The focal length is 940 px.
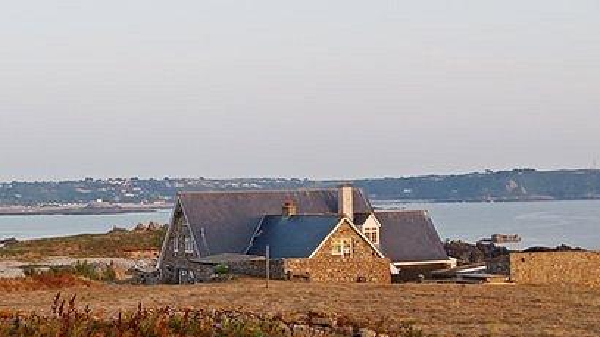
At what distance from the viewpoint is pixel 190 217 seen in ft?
123

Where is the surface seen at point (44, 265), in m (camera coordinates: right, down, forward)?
(-10.20, 3.88, 36.71)

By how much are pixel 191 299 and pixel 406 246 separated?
69.3 ft

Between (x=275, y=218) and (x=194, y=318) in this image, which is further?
(x=275, y=218)

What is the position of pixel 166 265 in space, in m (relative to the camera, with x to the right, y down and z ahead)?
(-5.47, 4.00, 38.19)

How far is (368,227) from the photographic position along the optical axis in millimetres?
38982

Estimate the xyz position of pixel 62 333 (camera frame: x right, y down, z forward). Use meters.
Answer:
(-2.60, 1.80, 10.01)

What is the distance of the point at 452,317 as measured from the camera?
16.6m

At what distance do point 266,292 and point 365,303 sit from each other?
3.93 m

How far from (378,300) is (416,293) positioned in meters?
2.59

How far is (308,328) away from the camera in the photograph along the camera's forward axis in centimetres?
1125

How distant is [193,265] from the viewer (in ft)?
113

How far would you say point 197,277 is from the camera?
111ft

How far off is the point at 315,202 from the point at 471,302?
73.9ft

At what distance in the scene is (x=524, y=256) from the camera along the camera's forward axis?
118 feet

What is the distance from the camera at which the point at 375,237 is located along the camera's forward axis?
39268 millimetres

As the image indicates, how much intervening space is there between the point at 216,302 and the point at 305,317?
7252 mm

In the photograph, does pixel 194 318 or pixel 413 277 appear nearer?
pixel 194 318

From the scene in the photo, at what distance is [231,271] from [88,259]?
15.6 metres

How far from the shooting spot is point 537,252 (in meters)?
38.1
